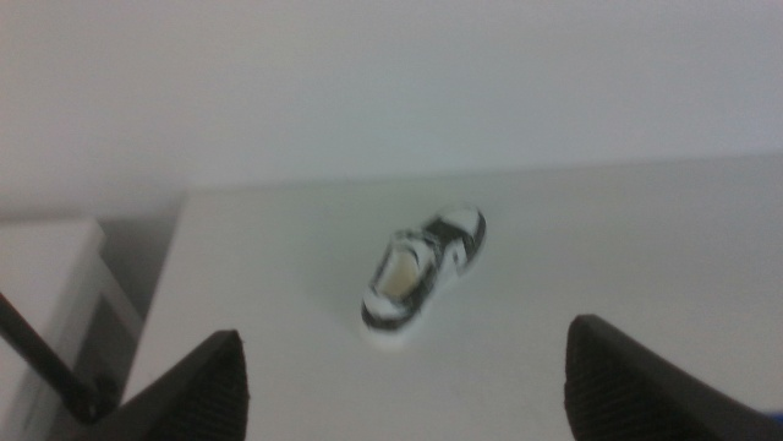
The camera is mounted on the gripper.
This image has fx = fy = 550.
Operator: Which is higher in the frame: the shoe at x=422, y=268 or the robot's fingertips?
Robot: The shoe at x=422, y=268.
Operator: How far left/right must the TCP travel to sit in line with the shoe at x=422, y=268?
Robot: 20 mm right.
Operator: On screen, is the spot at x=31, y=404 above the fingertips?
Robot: No.
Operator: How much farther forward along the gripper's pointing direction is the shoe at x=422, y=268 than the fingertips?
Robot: About 286 mm.
